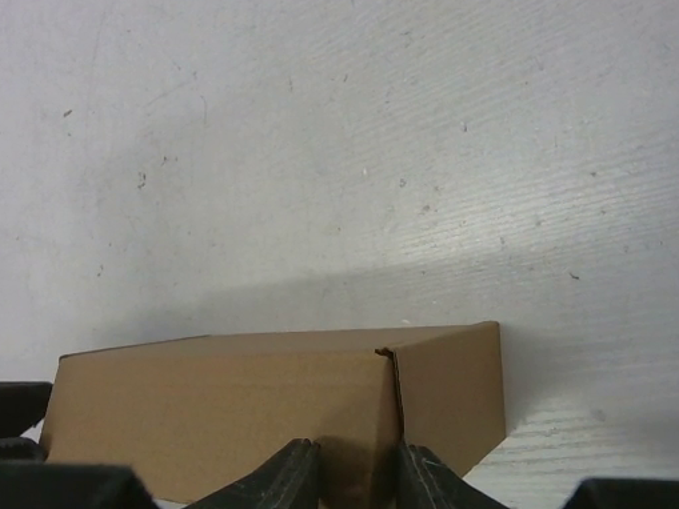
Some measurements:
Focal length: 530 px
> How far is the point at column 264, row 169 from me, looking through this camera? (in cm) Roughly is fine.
29
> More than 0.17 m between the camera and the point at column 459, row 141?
Yep
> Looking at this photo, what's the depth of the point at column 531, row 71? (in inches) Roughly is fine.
8
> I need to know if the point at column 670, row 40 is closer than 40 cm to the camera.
Yep
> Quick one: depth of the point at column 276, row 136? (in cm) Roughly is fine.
29
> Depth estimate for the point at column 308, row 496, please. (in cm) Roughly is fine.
11
